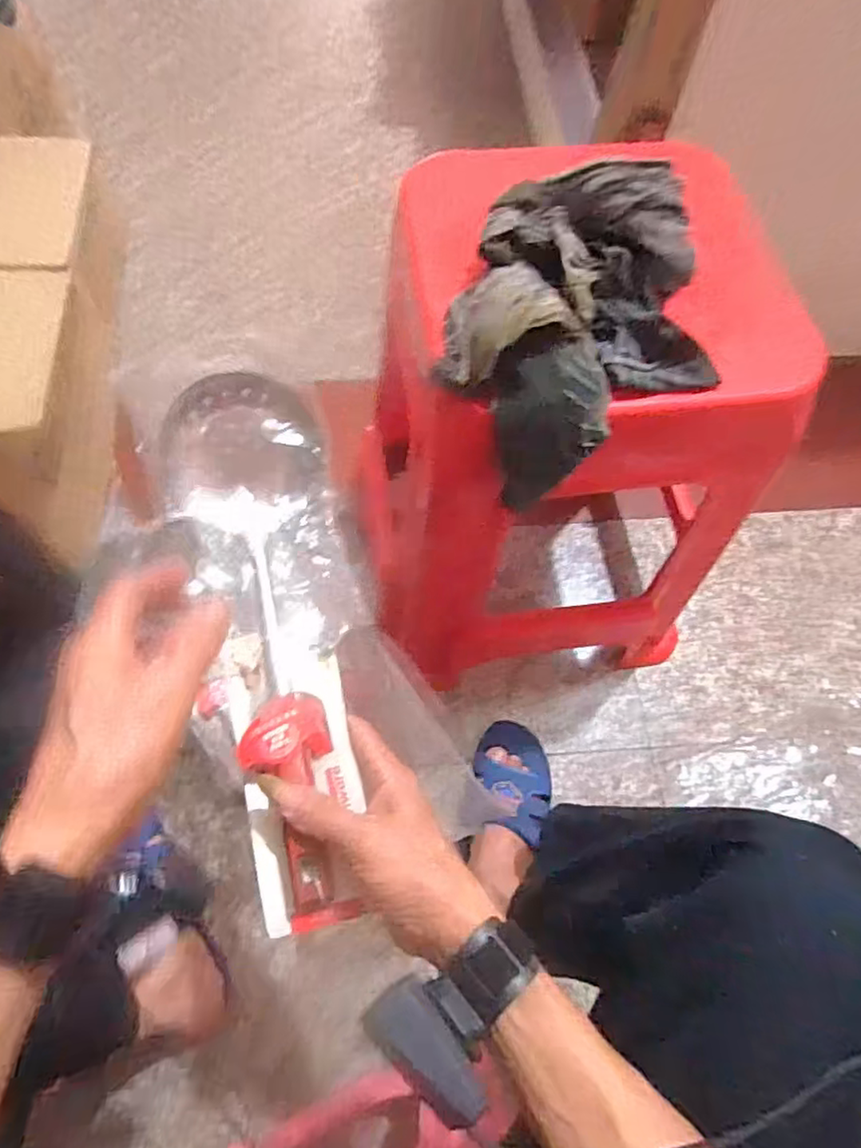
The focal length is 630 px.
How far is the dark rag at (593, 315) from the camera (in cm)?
45.6
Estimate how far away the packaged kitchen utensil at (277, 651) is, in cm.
43.2
